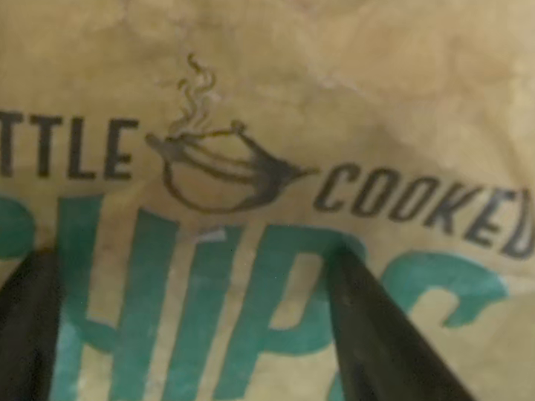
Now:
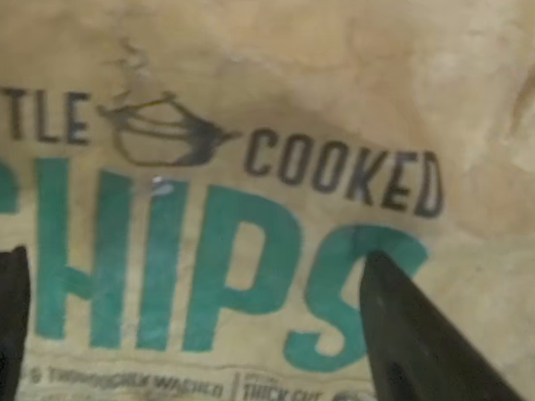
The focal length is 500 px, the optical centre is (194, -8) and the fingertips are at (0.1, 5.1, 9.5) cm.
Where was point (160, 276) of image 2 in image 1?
[198, 329]
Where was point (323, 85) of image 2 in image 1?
[421, 115]
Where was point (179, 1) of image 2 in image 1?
[265, 14]
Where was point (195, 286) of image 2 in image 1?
[236, 334]
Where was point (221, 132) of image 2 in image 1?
[294, 170]
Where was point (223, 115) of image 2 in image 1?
[301, 151]
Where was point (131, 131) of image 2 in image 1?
[185, 164]
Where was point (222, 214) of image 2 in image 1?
[277, 252]
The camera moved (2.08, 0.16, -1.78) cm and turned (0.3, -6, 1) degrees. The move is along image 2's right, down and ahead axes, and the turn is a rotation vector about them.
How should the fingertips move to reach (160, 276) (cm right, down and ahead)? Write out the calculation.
Same point in image 1: (198, 329)
Lens distortion: small
Corrected for the turn = (198, 329) rotated by (-0.3, 6, -1) degrees = (257, 335)
Disparity in x = 257 - 160 = 97 px
Pixels from centre = 257 - 194 = 63 px
Depth = (focal length × move right - pixels from centre × move ahead) / disparity = (500 × 2.08 - 63 × (-1.78)) / 97 = (1040 - (-112.14)) / 97 = 1152.14 / 97 = 11.9 cm
Right of the camera ≈ -0.8 cm
Down from the camera ≈ 6.3 cm
Offset = (right, down, depth) - fingertips = (-0.8, 6.3, 11.9) - (0.1, 5.1, 9.5) = (-0.9, 1.2, 2.4) cm
Is that point where the fingertips would close? no
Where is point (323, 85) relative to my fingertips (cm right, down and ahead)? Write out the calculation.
Same point in image 1: (421, 115)
Lens distortion: small
Corrected for the turn = (421, 115) rotated by (-0.3, 6, -1) degrees = (490, 120)
Disparity in x = 490 - 323 = 167 px
Pixels from centre = 490 - 194 = 296 px
Depth = (focal length × move right - pixels from centre × move ahead) / disparity = (500 × 2.08 - 296 × (-1.78)) / 167 = (1040 - (-526.88)) / 167 = 1566.88 / 167 = 9.4 cm
Right of the camera ≈ 2.4 cm
Down from the camera ≈ 1.6 cm
Offset = (right, down, depth) - fingertips = (2.4, 1.6, 9.4) - (0.1, 5.1, 9.5) = (2.3, -3.5, -0.1) cm
Is that point where the fingertips would close? no
